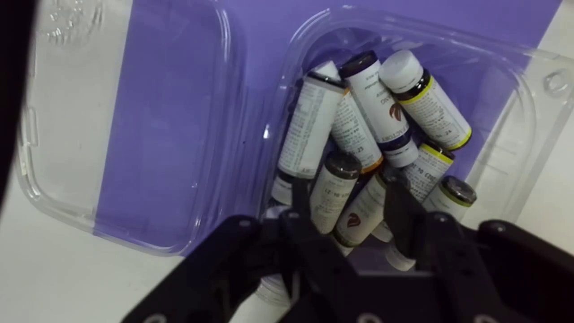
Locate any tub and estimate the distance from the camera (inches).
487,85, 9.1 inches
